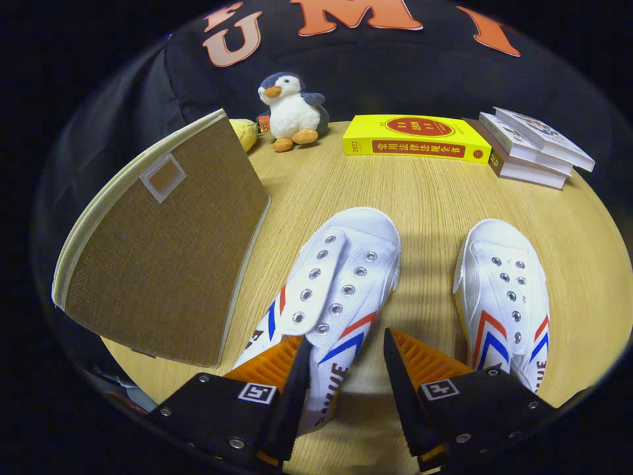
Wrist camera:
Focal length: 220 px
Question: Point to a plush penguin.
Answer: (289, 111)

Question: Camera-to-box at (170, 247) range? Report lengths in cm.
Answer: Looks like 15.0 cm.

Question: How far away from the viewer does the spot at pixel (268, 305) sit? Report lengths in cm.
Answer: 19.4 cm from the camera.

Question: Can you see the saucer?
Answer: No

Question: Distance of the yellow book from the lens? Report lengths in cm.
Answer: 29.3 cm.

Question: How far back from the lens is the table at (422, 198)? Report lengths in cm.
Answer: About 24.5 cm.

